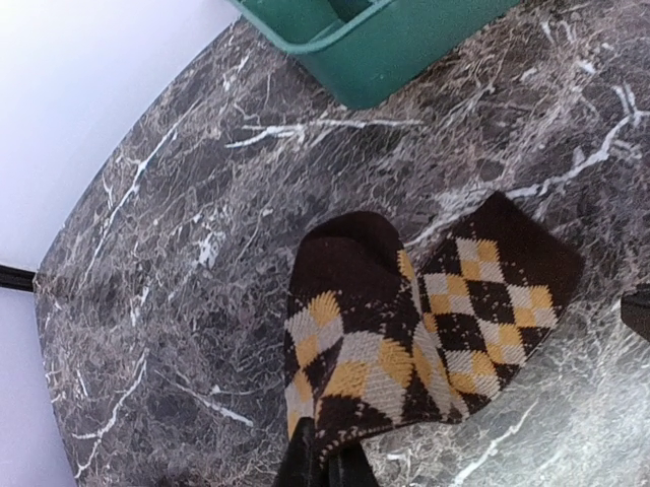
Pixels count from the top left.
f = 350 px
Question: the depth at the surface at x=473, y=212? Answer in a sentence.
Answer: From the viewpoint of this photo, the surface at x=473, y=212 is 187mm away.

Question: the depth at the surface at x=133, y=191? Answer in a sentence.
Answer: From the viewpoint of this photo, the surface at x=133, y=191 is 354mm away.

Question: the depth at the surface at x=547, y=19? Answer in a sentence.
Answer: From the viewpoint of this photo, the surface at x=547, y=19 is 184mm away.

